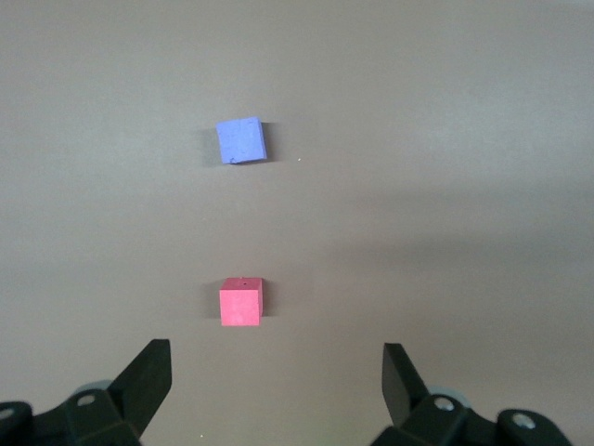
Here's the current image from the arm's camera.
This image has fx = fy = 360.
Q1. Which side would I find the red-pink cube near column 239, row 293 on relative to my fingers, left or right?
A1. left

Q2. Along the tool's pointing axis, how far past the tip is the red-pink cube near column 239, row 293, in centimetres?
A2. 38.7 centimetres

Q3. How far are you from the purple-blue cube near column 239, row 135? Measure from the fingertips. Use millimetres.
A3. 405 millimetres

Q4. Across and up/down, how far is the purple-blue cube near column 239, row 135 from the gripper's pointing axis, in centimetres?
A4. left 7.6 centimetres / up 16.2 centimetres

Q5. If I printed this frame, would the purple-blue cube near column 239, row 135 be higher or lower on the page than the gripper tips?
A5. higher

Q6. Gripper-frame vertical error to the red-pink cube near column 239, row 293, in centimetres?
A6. down 7.4 centimetres

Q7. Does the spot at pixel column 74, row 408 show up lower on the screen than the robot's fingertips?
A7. yes

